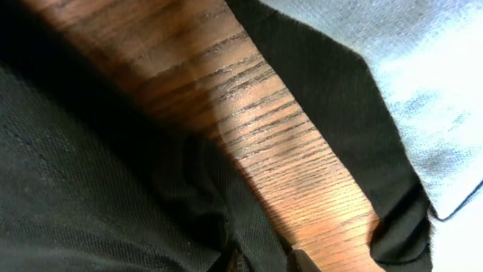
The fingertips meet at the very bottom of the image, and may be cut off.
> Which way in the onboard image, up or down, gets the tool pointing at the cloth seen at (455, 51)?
up
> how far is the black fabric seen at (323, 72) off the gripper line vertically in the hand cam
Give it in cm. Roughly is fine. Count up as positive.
+6
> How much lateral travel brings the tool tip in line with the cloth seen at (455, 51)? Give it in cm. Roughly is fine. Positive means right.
+4
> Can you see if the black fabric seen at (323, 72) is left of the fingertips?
Nope.
